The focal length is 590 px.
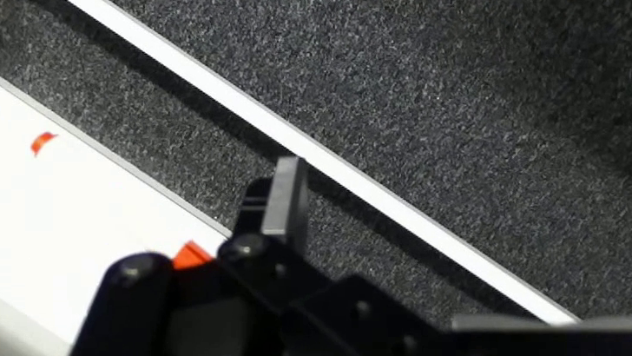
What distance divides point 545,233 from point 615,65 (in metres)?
0.288

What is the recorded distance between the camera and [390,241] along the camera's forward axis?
1.023 metres

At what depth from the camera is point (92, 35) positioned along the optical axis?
995 millimetres

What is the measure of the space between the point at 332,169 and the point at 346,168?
2.3 cm

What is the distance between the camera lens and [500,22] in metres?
0.881

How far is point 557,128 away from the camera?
91.7 cm

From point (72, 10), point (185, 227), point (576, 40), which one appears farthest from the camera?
point (72, 10)

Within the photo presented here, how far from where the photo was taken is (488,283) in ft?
3.298

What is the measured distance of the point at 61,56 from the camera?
39.96 inches

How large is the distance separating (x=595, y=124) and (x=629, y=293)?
0.299 m

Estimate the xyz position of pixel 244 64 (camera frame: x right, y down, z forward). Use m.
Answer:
(-0.116, -0.186, 0.968)

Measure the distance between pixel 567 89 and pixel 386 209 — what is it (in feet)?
1.118

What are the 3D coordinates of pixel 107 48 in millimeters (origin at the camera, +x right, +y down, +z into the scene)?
(-348, -218, 997)

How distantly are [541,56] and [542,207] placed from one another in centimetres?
24.8

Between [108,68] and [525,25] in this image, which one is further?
[108,68]

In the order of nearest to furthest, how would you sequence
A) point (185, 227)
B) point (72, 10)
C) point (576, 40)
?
point (185, 227), point (576, 40), point (72, 10)

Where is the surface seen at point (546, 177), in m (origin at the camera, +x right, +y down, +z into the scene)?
(0.371, -0.001, 0.944)

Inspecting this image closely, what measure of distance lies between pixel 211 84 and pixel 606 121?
24.49 inches

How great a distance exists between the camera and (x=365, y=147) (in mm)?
977

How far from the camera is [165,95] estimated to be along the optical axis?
1007 mm

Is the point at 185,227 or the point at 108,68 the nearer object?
the point at 185,227

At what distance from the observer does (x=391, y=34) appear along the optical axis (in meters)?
0.913
